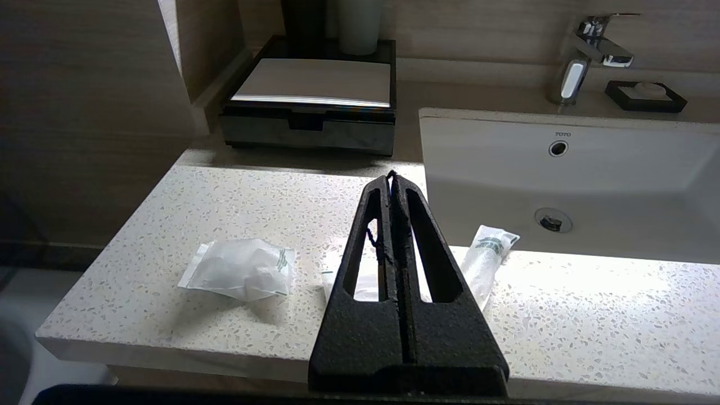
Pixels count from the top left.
Q: How far is point (x=291, y=327) from me, looking through this camera? Tell me briefly.
A: Somewhere near 303 mm.
Q: What's the distance to point (x=547, y=327) from the camera position? Tell me briefly.
A: Maybe 295 mm.
Q: For my depth test, please say which of point (x=160, y=143) and point (x=124, y=28) is the farther object. Answer in a sentence.
A: The farther one is point (x=160, y=143).
